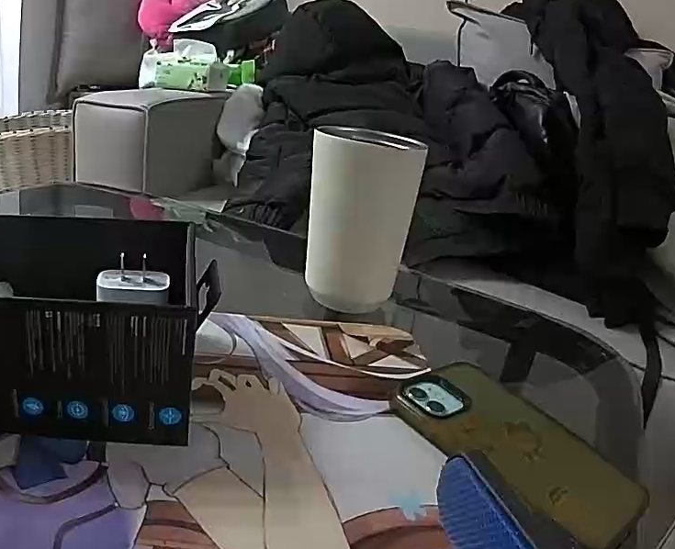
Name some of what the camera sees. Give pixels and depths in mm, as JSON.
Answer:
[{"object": "olive case", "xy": [517, 448], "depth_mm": 288}, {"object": "black open box", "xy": [26, 342], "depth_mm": 217}, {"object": "cream tumbler", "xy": [361, 218], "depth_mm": 407}, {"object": "white plug charger", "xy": [131, 278], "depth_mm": 317}]

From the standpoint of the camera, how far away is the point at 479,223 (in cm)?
82.7

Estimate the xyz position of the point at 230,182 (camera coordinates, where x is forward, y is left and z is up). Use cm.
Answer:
(109.1, 20.8, 18.3)

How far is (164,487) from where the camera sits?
22.7cm

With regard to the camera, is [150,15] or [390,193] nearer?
[390,193]

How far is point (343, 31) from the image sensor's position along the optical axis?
112.5 centimetres

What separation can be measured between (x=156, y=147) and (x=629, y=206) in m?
0.763

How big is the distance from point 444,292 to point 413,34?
110.7 cm

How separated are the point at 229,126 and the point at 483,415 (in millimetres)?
904

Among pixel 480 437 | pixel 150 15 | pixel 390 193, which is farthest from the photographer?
pixel 150 15

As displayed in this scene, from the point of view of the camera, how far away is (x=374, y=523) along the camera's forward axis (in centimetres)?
23.2

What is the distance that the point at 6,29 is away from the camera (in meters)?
1.286

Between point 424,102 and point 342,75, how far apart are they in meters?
0.182

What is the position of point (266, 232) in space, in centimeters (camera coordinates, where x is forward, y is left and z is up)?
(59.4, 7.4, 4.4)

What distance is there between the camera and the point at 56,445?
23.4cm

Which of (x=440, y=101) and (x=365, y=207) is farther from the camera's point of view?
(x=440, y=101)

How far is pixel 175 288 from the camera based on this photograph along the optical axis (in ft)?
1.094

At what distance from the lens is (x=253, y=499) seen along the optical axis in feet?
0.762
